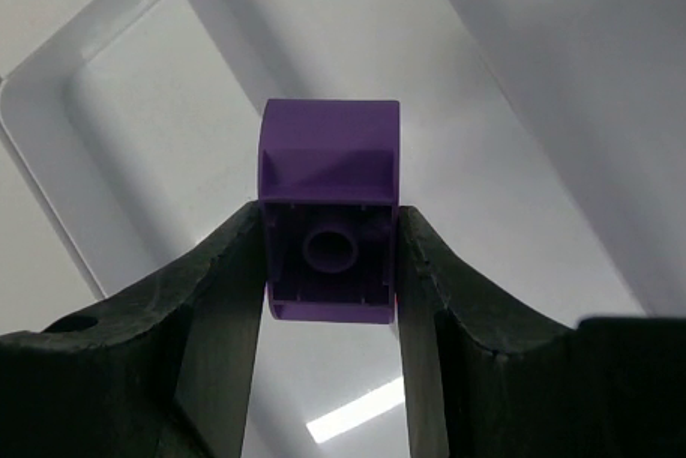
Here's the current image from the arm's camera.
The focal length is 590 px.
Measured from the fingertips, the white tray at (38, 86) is 7.1 inches away.
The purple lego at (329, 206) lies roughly 0.5 inches from the fingertips.
